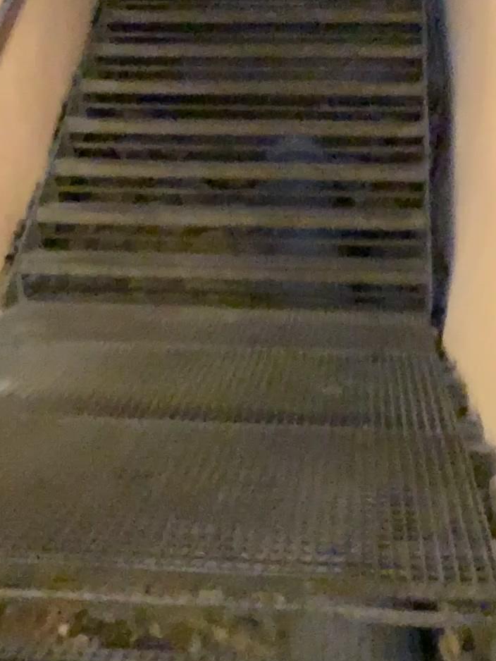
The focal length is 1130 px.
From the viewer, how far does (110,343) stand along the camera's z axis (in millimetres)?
3785

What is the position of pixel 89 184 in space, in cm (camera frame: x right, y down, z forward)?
(-68, -62, 488)

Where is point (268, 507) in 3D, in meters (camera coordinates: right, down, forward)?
(0.04, 0.36, 2.26)

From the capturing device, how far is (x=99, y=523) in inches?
84.9

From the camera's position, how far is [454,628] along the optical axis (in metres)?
2.01

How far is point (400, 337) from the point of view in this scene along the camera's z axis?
3.94 metres

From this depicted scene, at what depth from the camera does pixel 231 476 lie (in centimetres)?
244

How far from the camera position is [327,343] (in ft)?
12.6

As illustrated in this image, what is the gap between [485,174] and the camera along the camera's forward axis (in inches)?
144

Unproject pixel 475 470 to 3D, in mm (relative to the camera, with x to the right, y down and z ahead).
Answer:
(512, 316, 2543)

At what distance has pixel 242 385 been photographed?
3.27 m

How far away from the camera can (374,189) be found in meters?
4.69
